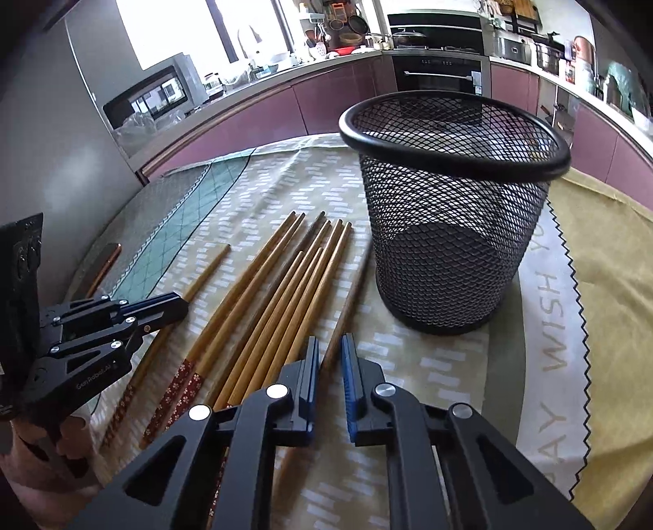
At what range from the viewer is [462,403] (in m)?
0.07

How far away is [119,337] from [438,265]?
17.6 cm

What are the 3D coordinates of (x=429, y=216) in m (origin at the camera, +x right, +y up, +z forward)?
(0.032, 0.021, 0.073)

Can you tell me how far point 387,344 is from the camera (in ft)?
0.41

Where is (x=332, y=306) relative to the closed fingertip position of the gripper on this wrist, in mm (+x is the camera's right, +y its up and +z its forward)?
(1, 22, 17)

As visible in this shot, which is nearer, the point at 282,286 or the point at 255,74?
the point at 282,286

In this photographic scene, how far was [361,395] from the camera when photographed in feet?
0.26

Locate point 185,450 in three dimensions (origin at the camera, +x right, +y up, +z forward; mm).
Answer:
(-39, -46, 48)

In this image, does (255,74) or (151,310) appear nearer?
(151,310)

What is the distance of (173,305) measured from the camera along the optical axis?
0.16 metres

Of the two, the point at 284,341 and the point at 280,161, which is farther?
the point at 280,161

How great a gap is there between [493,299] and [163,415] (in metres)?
0.20

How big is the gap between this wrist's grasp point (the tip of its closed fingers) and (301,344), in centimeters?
1.6

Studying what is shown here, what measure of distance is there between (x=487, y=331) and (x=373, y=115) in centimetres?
12.1

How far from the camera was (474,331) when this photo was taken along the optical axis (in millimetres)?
115

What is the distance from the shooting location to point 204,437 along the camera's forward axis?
5.5 centimetres

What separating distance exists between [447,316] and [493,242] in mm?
48

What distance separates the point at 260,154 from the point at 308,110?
907 millimetres

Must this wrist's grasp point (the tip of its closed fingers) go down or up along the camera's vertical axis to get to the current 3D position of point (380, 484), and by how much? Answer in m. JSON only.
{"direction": "down", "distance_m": 0.054}

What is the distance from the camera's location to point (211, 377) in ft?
0.44

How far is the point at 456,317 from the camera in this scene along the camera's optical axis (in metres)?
0.11

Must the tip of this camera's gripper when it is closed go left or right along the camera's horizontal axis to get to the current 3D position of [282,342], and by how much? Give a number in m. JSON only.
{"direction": "left", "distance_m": 0.026}

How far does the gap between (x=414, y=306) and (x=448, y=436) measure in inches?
2.61

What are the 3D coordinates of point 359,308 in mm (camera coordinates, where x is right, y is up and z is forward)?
(18, -15, 141)

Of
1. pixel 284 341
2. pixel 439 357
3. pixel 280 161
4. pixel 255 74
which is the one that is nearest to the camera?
pixel 439 357

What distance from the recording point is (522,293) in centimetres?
11.7

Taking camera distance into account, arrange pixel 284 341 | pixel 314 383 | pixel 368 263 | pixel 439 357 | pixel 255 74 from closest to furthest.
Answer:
pixel 314 383
pixel 439 357
pixel 284 341
pixel 368 263
pixel 255 74
